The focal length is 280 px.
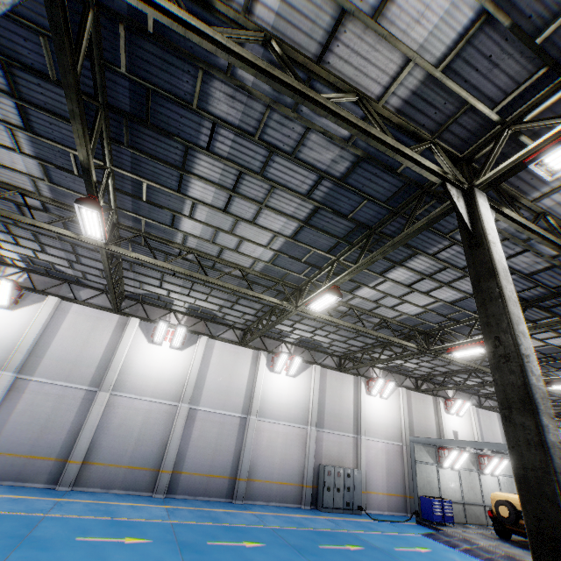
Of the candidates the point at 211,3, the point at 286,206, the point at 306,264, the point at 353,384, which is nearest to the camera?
the point at 211,3

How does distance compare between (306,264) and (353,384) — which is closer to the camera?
(306,264)

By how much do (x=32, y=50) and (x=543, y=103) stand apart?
31.9ft

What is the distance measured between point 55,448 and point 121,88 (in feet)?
49.3

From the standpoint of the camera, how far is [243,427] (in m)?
16.2

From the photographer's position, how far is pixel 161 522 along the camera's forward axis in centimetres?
1014

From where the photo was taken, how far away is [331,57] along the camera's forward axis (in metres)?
4.98

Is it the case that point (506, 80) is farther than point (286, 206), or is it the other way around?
point (286, 206)

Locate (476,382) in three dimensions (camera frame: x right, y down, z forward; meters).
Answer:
(15.35, 8.00, 21.98)

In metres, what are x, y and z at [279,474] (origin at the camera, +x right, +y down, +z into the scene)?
(-0.08, 11.12, 16.06)

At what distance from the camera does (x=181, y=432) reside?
1468 centimetres

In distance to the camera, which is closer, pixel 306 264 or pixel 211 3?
pixel 211 3

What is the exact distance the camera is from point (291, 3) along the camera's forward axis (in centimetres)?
443

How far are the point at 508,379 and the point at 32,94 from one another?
10.7 meters

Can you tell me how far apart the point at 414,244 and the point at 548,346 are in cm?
1184

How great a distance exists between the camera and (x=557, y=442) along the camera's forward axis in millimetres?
3480

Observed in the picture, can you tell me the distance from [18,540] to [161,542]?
3629 mm

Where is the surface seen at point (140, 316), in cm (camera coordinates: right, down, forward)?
(-815, 207, 1634)

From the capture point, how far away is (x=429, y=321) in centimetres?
1374

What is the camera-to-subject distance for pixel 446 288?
36.1 feet

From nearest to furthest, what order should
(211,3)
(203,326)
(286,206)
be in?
(211,3) → (286,206) → (203,326)

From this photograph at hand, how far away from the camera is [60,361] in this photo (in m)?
13.9

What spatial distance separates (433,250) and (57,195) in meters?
12.6
